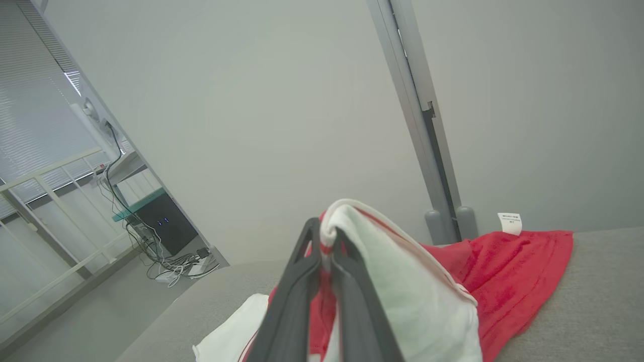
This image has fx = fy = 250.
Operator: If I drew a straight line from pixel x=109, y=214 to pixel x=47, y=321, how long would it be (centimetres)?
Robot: 98.0 centimetres
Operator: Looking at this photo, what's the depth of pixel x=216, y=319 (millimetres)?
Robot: 412 millimetres
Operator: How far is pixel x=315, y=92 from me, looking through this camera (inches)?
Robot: 23.2 inches
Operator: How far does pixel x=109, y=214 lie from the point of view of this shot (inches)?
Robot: 93.5 inches
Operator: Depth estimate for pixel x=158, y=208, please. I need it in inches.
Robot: 73.0 inches
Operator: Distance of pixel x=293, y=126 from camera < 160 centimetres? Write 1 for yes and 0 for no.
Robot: 1
